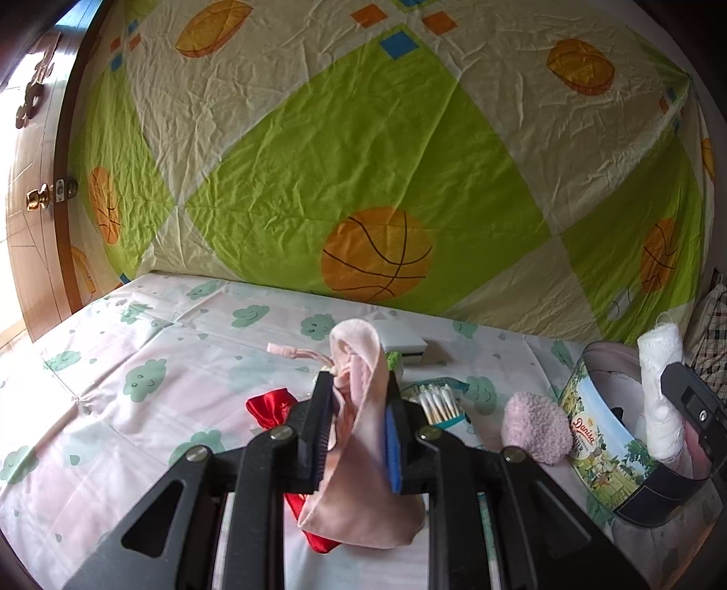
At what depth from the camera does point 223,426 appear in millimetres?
193

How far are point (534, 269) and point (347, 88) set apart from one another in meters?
0.360

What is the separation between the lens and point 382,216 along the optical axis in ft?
1.091

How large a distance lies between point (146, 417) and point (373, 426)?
8.31 inches

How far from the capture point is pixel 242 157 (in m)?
0.313

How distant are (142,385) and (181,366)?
0.050 meters

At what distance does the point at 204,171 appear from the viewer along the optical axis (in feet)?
1.068

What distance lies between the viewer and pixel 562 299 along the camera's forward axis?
0.369 meters

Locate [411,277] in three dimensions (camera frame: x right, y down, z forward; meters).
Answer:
(0.078, -0.046, 0.379)

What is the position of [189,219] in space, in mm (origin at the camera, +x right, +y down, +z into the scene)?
(-262, -142, 366)

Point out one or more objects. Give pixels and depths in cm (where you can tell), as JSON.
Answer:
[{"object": "wooden door", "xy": [32, 204]}, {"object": "dark band", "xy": [412, 354]}, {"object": "bed", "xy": [136, 354], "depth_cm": 24.0}, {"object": "pink pouch", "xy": [363, 454], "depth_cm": 8.9}]

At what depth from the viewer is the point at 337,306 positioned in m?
0.406

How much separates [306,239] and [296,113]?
0.173m

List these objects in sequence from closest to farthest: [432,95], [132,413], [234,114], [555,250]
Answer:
[132,413], [432,95], [234,114], [555,250]

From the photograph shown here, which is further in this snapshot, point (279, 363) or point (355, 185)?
point (355, 185)

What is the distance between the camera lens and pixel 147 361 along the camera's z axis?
23.7 centimetres

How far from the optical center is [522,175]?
0.278 meters
